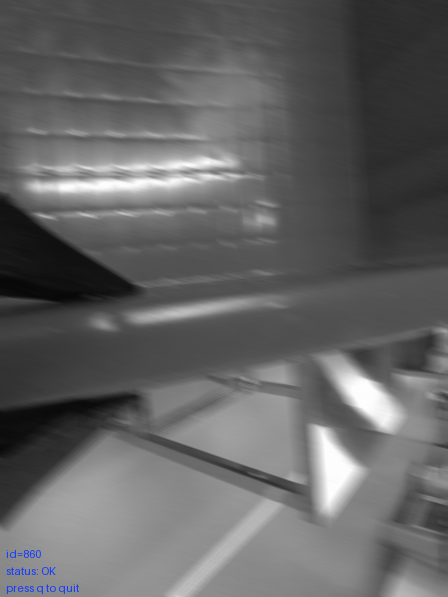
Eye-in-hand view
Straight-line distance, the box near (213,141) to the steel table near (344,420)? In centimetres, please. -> 79.0 centimeters
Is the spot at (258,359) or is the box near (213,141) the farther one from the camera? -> the box near (213,141)
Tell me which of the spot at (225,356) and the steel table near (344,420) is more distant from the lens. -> the steel table near (344,420)
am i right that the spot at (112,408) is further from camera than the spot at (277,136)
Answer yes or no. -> no
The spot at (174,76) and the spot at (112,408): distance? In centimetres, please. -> 21.9 centimeters
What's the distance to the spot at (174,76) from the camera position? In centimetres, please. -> 23.0 centimeters
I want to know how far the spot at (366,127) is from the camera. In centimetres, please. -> 26.2 centimeters
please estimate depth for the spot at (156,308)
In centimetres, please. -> 7.3 centimeters
